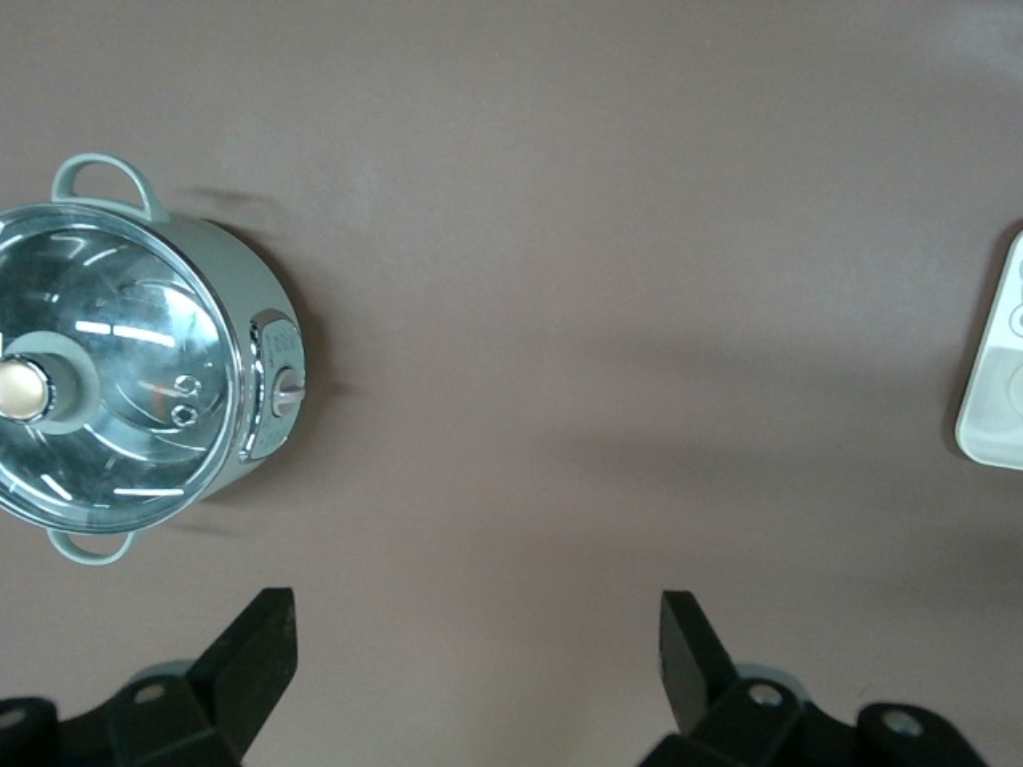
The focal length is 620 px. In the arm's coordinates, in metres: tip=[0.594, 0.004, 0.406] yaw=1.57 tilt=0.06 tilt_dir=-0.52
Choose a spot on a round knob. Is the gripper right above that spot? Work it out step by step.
Round knob: at (26, 390)
Where the gripper would land: (519, 394)
Gap right in the picture ≈ -0.308 m
Gap up in the picture ≈ 0.036 m
Picture right, in the arm's axes = (cos(yaw), sin(yaw)) = (cos(1.57), sin(1.57)) = (0.001, 1.000)
Picture up, in the arm's axes = (-sin(yaw), cos(yaw)) = (-1.000, 0.001)
Move = gap right × picture right + gap up × picture up = -0.308 × (0.001, 1.000) + 0.036 × (-1.000, 0.001) = (-0.036, -0.308) m
Target = tip + move = (0.594, 0.004) + (-0.036, -0.308) = (0.558, -0.304) m
Distance to move = √((-0.036)² + (-0.308)²) = 0.310 m
Lined up (within 0.02 m)? 0.310 ≥ 0.02, so no
